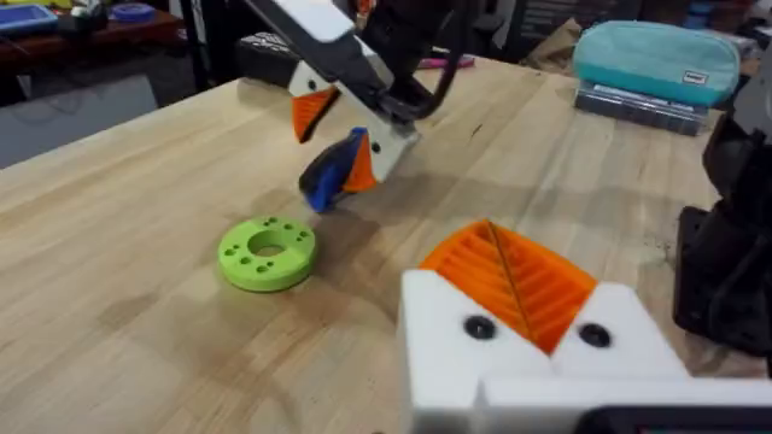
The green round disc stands 0.021 meters high.
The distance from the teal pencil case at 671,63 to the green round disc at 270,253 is 0.680 meters.
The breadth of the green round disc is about 0.085 meters.
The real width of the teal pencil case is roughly 0.112 meters.
